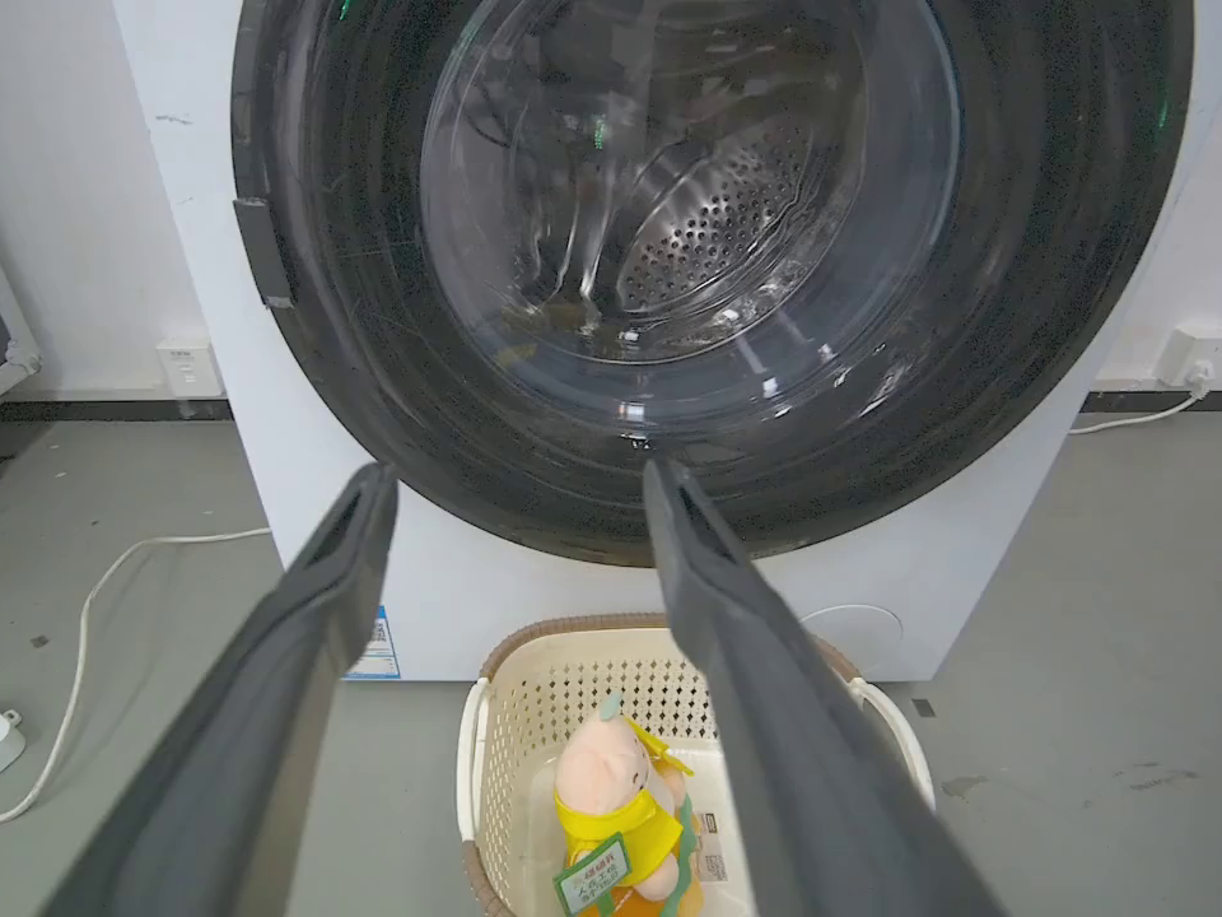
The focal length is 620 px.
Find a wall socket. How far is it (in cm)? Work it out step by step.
Location: (1200, 341)
Opposite edges: (1184, 387), (1211, 325)
Size in the image = sqrt((1211 - 1184)**2 + (387 - 325)**2) = 68 px
Actual size ~ 10.6 cm
Distance = focal length * actual size / size in the image = 620 * 10.6 / 68 = 96.6 cm
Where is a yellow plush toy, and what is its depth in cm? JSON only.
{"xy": [619, 774], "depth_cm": 41.7}
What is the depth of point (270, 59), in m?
0.300
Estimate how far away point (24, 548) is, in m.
0.860
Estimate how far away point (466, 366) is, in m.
0.415
